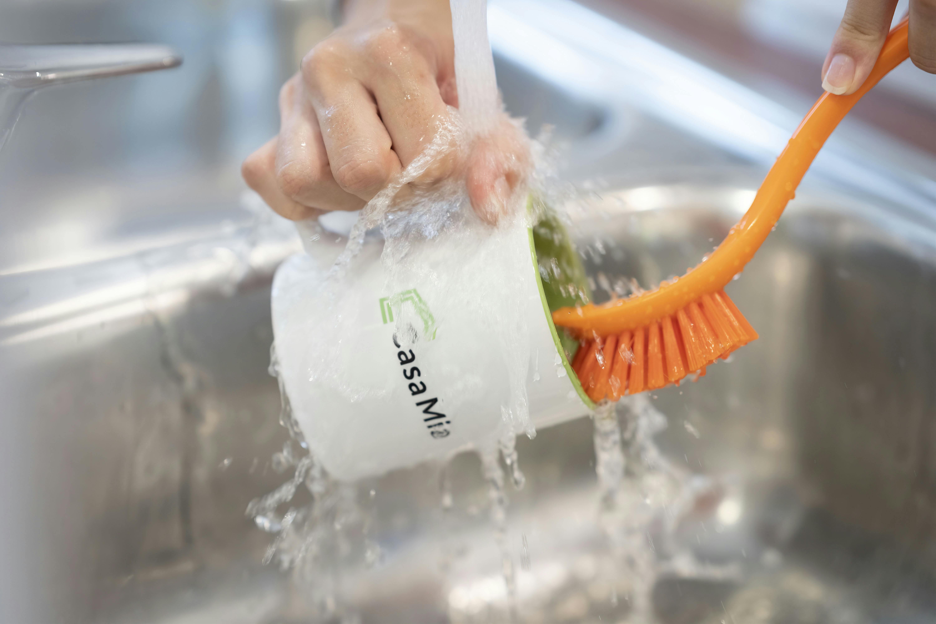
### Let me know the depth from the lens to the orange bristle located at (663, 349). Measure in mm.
It's roughly 372 mm from the lens.

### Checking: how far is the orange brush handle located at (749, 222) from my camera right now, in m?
0.369 m, roughly.

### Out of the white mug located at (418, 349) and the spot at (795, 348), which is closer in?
The white mug located at (418, 349) sits closer.

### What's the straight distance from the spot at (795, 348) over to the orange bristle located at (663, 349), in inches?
It's about 5.6 in.

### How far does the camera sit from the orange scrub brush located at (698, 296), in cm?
I'd say 37.0 cm.

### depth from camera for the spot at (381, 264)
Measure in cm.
36.4 cm.

